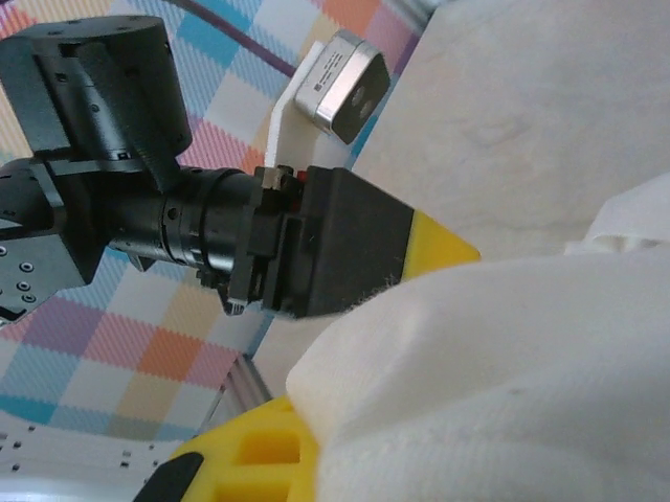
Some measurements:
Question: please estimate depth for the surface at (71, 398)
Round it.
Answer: 66cm

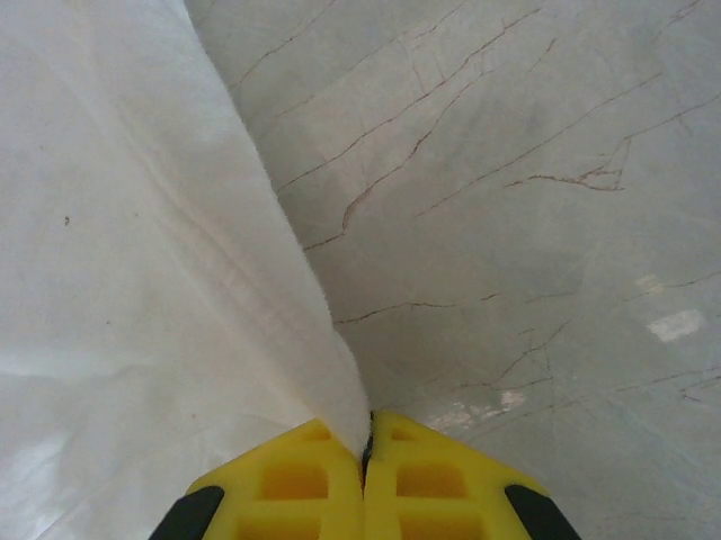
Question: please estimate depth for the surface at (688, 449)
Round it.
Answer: 10cm

